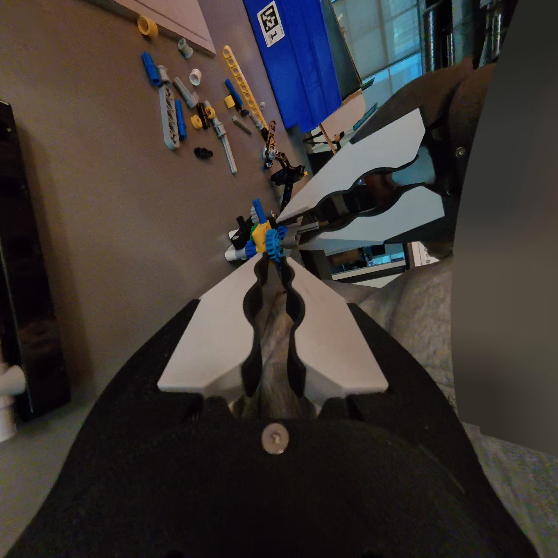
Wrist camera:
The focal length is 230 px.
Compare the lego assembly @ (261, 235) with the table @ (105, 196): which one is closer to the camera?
table

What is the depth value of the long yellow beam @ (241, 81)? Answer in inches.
10.0

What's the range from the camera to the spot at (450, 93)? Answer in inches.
5.1

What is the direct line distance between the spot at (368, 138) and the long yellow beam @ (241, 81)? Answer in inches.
7.9

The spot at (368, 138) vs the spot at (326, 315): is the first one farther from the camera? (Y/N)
Y.

